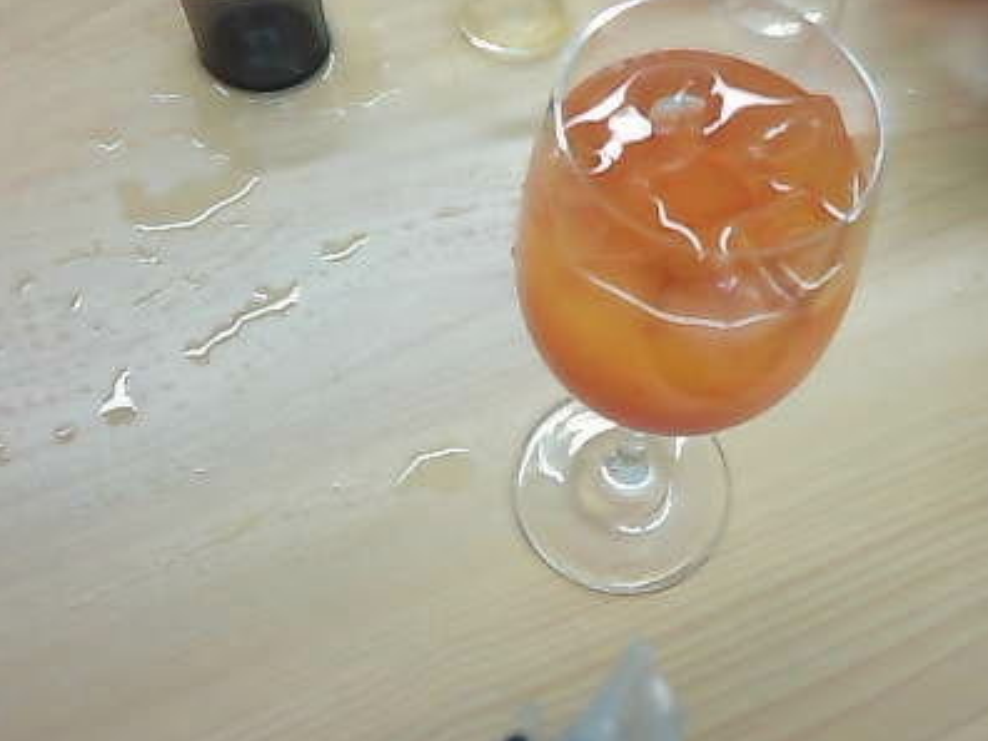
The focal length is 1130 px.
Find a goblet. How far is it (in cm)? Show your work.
Position in the image: (692, 228)
Endpoints: (516, 258), (833, 326)
Span in the image = √((833 - 516)² + (326 - 258)²) = 324 px
Physical span ≈ 6.8 cm
Depth = focal length × physical span / span in the image = 1130 × 6.8 / 324 = 23.7 cm
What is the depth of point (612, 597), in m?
0.369
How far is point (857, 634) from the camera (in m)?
0.372
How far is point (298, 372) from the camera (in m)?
0.394
